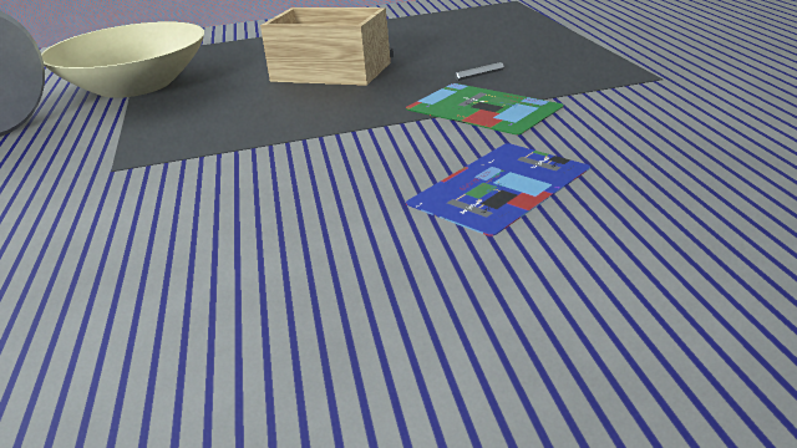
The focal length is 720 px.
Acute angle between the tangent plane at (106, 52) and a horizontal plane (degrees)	45 deg
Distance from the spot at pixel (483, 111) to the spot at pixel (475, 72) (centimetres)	6.8 cm
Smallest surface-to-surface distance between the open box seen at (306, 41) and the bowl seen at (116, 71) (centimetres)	4.9 cm
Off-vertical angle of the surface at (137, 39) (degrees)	40 deg
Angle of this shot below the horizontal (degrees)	30 deg
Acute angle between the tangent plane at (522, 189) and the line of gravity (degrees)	90 deg
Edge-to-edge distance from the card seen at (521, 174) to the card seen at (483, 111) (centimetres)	1.3 cm
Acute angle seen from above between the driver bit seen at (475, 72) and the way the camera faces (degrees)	67 deg
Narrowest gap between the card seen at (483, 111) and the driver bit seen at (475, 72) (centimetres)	0.7 cm
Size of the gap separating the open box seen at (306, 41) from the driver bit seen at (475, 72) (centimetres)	5.9 cm
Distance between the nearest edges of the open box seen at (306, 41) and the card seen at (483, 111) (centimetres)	5.3 cm
